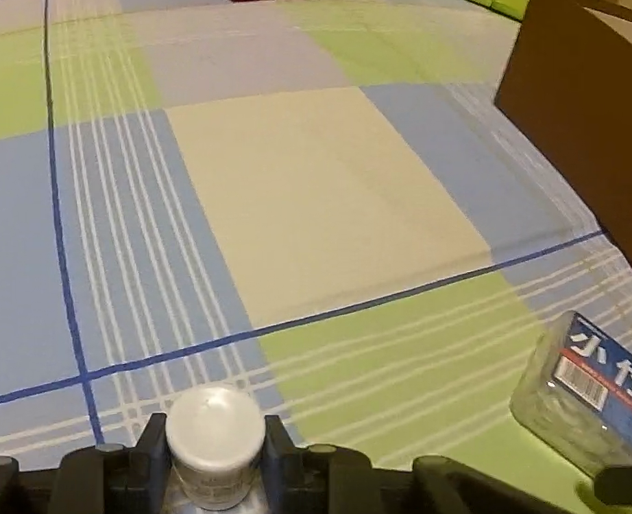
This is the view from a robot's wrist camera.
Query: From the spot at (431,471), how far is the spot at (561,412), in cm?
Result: 12.8 centimetres
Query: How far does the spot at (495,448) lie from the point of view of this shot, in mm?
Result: 194 millimetres
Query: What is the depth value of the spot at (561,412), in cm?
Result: 18.9 centimetres
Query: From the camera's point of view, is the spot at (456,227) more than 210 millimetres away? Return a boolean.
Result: true
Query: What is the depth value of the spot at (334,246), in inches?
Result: 9.8 inches
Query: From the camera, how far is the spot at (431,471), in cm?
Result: 9.3 centimetres
